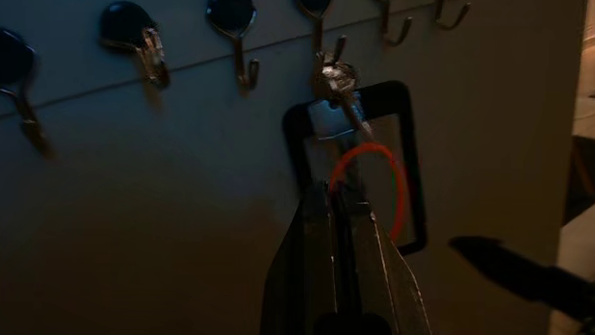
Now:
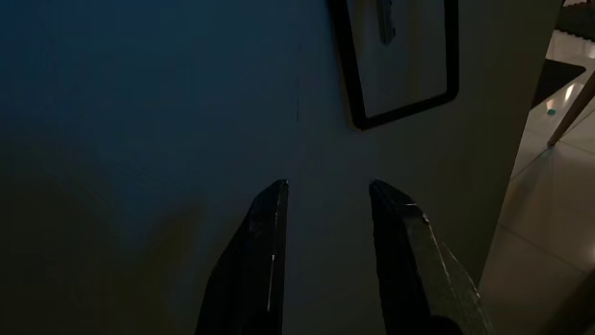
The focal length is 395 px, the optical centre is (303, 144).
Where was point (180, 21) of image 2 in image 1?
[139, 214]
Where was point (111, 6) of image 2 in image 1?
[74, 210]
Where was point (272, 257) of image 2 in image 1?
on the gripper
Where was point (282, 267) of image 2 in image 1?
on the gripper
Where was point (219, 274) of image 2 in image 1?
on the gripper
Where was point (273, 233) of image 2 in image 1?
on the gripper
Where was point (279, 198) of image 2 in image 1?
on the gripper
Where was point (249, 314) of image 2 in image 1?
on the gripper
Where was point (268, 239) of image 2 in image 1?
on the gripper
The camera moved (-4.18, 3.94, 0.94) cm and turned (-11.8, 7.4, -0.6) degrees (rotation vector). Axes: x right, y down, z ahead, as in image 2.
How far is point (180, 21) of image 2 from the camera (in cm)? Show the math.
Same point in image 1: (139, 214)
Lens distortion: small
Corrected for the turn = (139, 214) rotated by (11.8, -7.4, 0.6) degrees = (78, 132)
Disparity in y = 132 - 21 = 111 px
Pixels from centre = 132 - 144 = -12 px
Depth = (focal length * move down - pixels from centre * move ahead) / disparity = (395 * 3.94 - (-12) * 0.94) / 111 = (1556.3 - (-11.28)) / 111 = 1567.58 / 111 = 14.1 cm
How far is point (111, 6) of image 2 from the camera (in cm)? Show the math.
Same point in image 1: (74, 210)
Lens distortion: small
Corrected for the turn = (74, 210) rotated by (11.8, -7.4, 0.6) degrees = (3, 127)
Disparity in y = 127 - 6 = 121 px
Pixels from centre = 127 - 144 = -17 px
Depth = (focal length * move down - pixels from centre * move ahead) / disparity = (395 * 3.94 - (-17) * 0.94) / 121 = (1556.3 - (-15.98)) / 121 = 1572.28 / 121 = 13.0 cm
